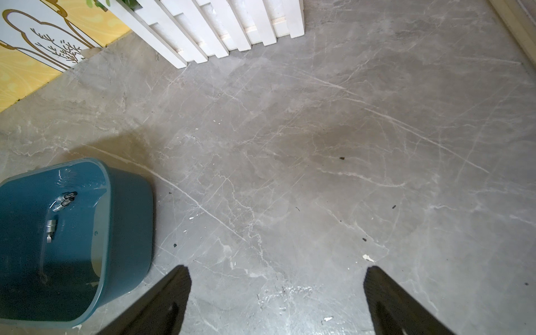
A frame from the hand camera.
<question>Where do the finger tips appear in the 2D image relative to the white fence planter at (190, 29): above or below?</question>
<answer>below</answer>
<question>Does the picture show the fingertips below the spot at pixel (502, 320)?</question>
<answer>no</answer>
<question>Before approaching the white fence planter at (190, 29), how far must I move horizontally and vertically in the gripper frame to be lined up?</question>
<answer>11.0 cm to the left, 12.8 cm up</answer>
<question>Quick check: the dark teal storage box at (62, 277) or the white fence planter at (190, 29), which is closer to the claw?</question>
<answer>the white fence planter</answer>
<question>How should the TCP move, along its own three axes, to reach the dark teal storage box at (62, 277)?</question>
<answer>32.5 cm to the left, 18.0 cm down, 12.3 cm forward</answer>
